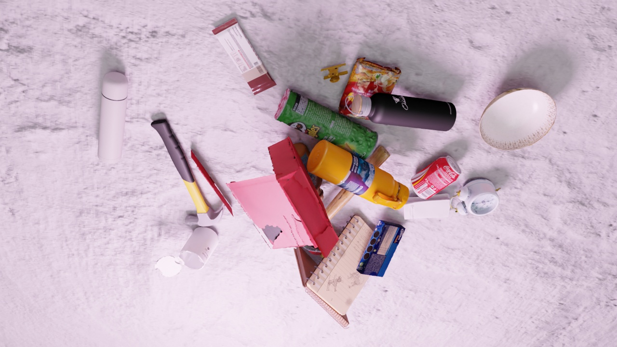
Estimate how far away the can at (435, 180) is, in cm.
102.4
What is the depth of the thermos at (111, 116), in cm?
98.0
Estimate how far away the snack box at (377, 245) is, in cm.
115.5
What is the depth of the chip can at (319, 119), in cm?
94.7
